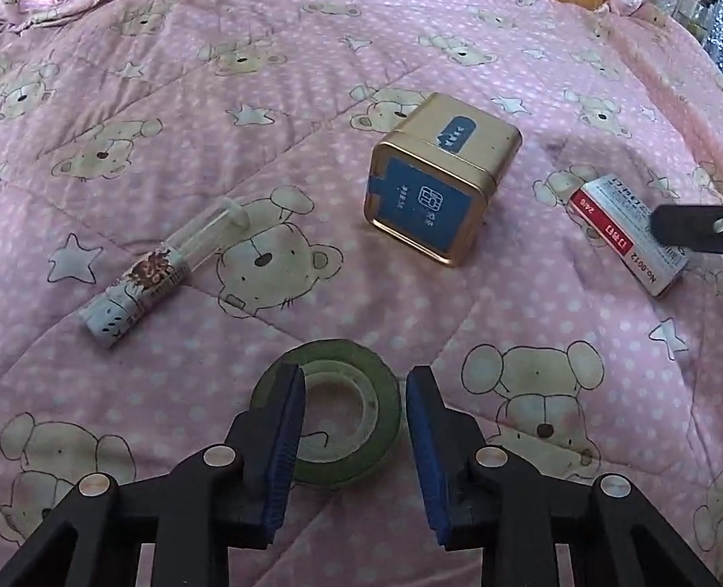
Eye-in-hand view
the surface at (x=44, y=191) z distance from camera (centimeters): 17.4
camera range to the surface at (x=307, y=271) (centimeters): 16.5
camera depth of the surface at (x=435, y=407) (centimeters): 10.0
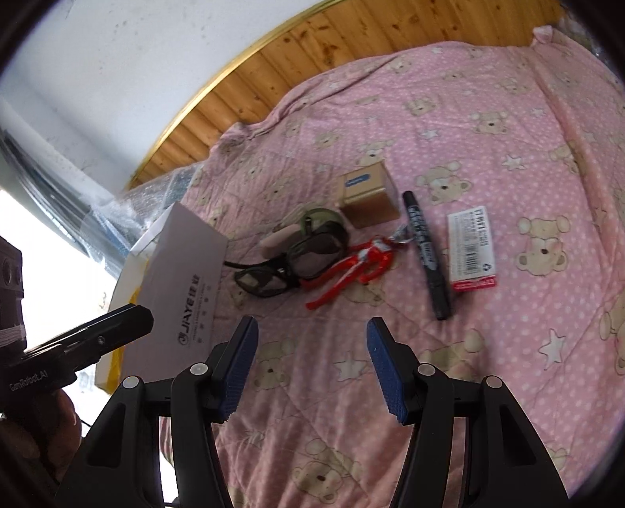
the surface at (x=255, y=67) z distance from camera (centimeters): 46.9
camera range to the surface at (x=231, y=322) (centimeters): 29.9
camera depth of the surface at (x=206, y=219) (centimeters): 52.4
